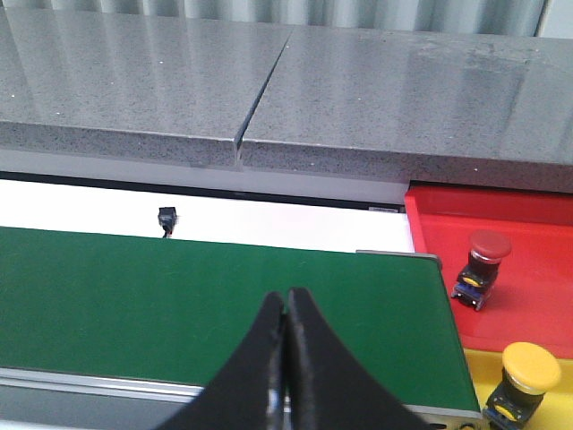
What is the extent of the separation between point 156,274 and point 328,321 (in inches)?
6.03

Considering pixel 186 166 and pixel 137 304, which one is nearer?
pixel 137 304

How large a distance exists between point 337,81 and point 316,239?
31.4 cm

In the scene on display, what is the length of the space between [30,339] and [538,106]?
27.52 inches

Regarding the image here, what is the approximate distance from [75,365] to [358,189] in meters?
0.388

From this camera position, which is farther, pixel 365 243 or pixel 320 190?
pixel 320 190

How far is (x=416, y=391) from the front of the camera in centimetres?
30.0

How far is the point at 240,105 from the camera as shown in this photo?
0.630 meters

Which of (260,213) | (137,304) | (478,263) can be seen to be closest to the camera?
(137,304)

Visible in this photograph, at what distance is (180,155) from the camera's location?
561mm

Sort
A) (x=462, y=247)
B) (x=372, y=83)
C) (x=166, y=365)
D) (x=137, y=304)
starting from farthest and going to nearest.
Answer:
(x=372, y=83) > (x=462, y=247) > (x=137, y=304) > (x=166, y=365)

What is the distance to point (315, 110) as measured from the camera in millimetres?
622

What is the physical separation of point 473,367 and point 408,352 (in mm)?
91

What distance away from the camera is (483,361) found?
37.5 cm

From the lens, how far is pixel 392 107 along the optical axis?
2.101ft

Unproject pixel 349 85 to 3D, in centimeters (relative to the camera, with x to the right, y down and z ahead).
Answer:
(10.6, -19.2, 71.2)

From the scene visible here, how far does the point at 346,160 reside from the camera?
543mm

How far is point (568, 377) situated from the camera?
1.214 feet

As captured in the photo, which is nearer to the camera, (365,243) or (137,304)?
(137,304)

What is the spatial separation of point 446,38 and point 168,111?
671mm

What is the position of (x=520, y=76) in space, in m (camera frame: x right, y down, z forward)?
(0.409, -0.221, 0.768)

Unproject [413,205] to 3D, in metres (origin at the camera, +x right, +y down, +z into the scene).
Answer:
(0.162, 0.001, 0.552)

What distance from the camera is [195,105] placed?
2.042 feet
